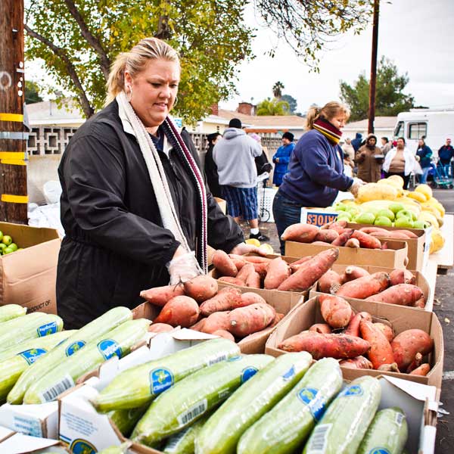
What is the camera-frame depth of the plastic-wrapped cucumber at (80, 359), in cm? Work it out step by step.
Opposite edges: (23, 402), (149, 322)
Real size across the view: about 41.8 cm
Size in the image = sqrt((149 - 23)^2 + (402 - 322)^2) = 149 px
Focal length: about 450 px
Distance from the camera = focal length * real size / size in the image = 450 * 41.8 / 149 = 126.2 cm
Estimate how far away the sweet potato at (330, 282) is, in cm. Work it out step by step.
Opposite edges: (338, 273), (319, 291)
Real size across the view: about 13.8 cm
Size in the image = sqrt((338 - 319)^2 + (291 - 273)^2) = 26 px
Distance from the camera = focal length * real size / size in the image = 450 * 13.8 / 26 = 238.8 cm
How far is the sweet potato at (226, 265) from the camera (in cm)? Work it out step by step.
Opposite edges: (214, 251), (234, 276)
Real size across the view: about 17.6 cm
Size in the image = sqrt((234 - 214)^2 + (276 - 251)^2) = 32 px
Distance from the camera = focal length * real size / size in the image = 450 * 17.6 / 32 = 247.5 cm
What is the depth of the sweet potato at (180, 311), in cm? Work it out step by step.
Opposite edges: (157, 315), (199, 315)
Real size across the view: about 17.0 cm
Size in the image = 199 - 157 = 42 px
Distance from the camera = focal length * real size / size in the image = 450 * 17.0 / 42 = 182.1 cm
